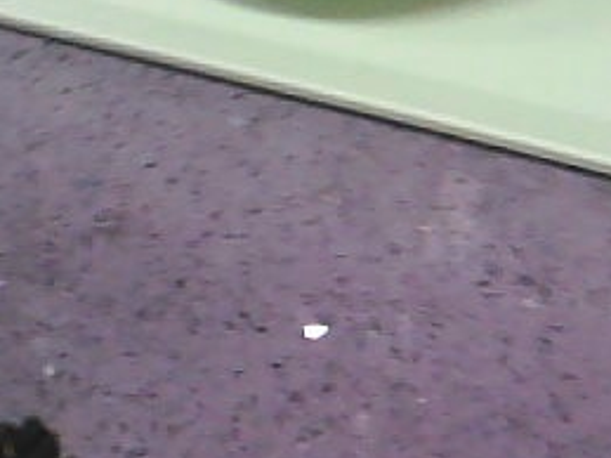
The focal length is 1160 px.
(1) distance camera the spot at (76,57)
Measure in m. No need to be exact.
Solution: 0.35 metres
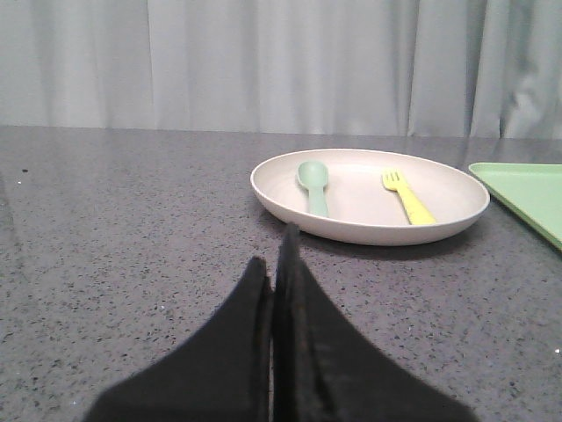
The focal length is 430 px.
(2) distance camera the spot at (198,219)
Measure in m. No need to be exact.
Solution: 0.40 metres
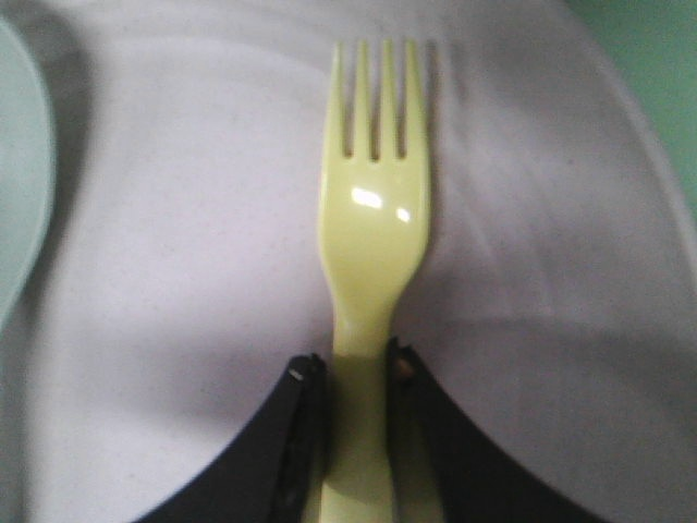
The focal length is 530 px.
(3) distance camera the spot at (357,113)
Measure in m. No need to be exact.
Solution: 0.12 metres
